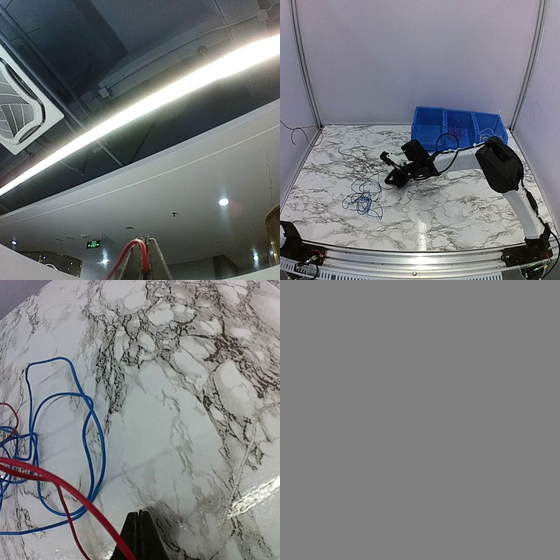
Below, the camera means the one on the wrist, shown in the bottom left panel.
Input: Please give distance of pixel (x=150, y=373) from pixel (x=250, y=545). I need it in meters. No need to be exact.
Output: 0.12 meters
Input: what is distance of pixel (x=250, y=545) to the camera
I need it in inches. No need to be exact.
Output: 3 inches
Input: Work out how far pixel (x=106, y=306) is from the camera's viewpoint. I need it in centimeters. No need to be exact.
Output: 19 centimeters
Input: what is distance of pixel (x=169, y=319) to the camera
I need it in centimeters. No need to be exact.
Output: 15 centimeters
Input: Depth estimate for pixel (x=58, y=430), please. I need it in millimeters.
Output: 139 millimeters
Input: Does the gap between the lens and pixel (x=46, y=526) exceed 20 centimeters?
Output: no
